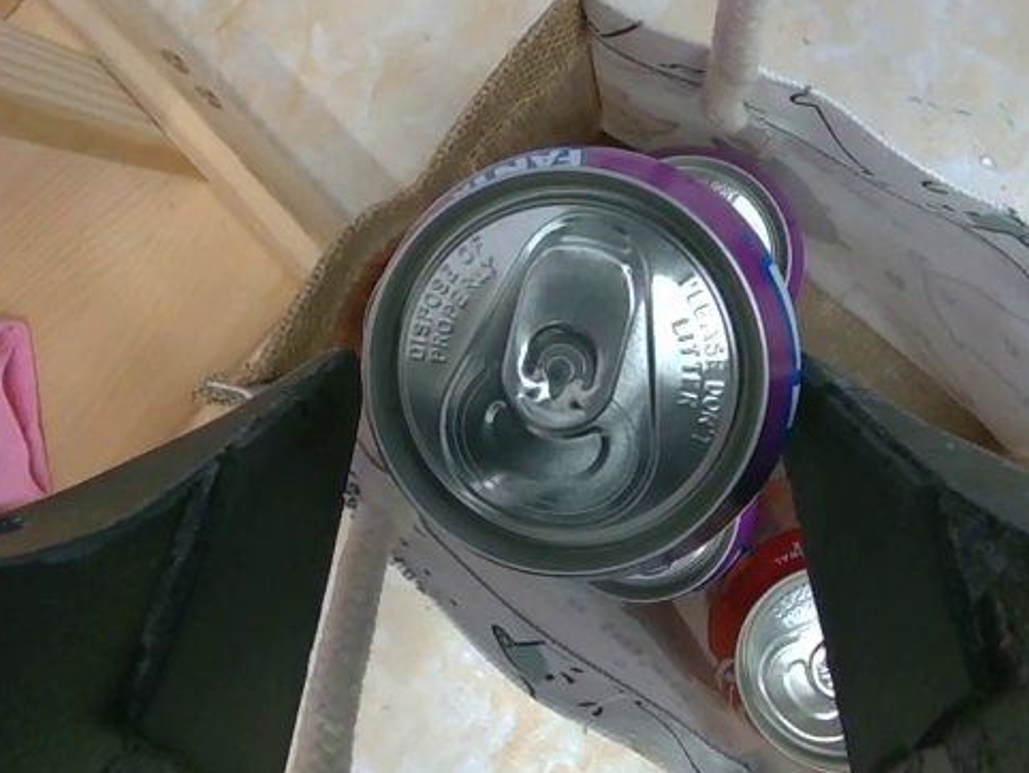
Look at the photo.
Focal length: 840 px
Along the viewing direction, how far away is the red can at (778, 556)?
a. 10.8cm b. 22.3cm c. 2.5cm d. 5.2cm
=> b.
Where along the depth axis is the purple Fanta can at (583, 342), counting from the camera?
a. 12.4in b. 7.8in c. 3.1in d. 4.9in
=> d.
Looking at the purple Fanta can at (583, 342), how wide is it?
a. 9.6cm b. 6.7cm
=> b.
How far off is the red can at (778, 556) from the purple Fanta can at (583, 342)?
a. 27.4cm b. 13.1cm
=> b.
